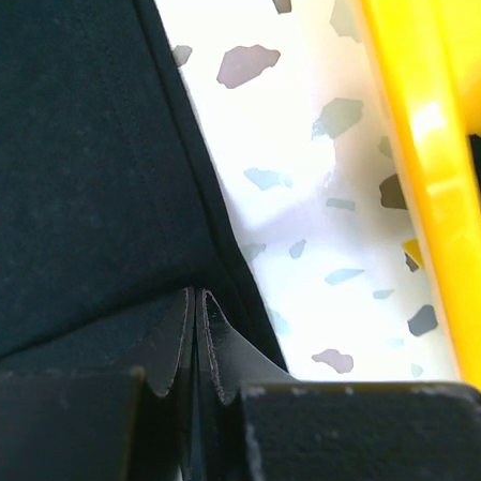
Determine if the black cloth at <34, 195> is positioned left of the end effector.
yes
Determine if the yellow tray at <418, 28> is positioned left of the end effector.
no
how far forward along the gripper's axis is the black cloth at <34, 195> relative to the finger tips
3.9 cm
